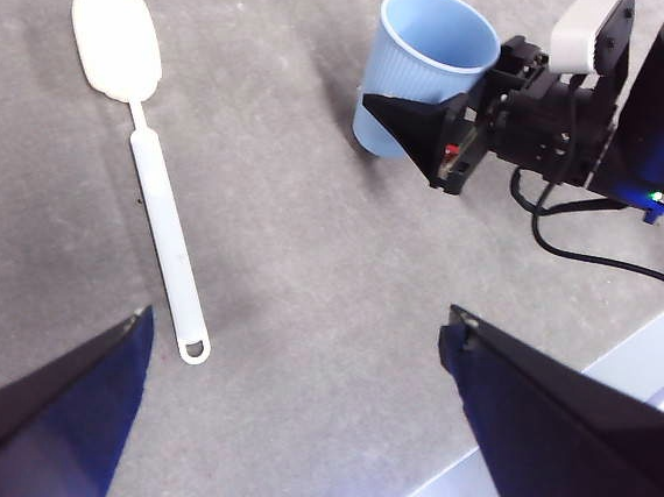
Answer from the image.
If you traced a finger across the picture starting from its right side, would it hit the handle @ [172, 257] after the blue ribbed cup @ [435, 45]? yes
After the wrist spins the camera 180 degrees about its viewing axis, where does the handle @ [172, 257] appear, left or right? right
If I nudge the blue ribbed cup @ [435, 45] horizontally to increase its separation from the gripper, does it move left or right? right
